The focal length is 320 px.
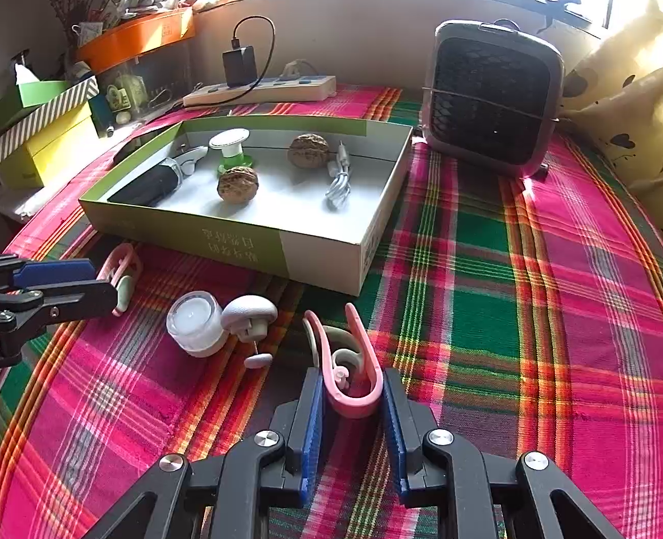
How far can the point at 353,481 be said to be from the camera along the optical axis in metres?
0.098

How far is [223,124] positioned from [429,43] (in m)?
0.381

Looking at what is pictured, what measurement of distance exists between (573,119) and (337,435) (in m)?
0.532

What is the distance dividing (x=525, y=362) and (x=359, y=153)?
0.203 meters

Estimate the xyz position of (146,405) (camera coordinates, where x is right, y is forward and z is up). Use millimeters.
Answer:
(-89, 121, -62)

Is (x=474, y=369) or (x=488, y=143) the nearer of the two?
(x=474, y=369)

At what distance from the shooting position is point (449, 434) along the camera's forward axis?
2.85 inches

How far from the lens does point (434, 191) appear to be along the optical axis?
226 mm

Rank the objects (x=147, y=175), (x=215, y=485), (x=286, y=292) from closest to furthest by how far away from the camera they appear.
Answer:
1. (x=215, y=485)
2. (x=286, y=292)
3. (x=147, y=175)

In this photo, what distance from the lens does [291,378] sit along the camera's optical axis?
0.428 ft

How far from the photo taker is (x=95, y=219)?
0.685ft

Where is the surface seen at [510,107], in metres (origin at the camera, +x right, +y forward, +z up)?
(0.139, 0.199, 0.133)

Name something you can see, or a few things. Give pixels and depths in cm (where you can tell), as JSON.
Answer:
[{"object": "green box", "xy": [228, 244], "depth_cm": 16.3}, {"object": "pink clip", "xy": [352, 391]}, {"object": "mushroom-shaped trinket", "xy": [249, 316], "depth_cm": 12.8}, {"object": "white jar", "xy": [196, 321], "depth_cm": 13.2}, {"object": "plaid tablecloth", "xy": [531, 314], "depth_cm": 14.5}]

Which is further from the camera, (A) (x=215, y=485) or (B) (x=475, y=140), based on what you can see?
(B) (x=475, y=140)

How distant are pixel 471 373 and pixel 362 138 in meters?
0.197

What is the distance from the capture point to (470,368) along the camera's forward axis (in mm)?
127

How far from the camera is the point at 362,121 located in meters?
0.234

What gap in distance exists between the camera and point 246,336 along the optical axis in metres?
0.130
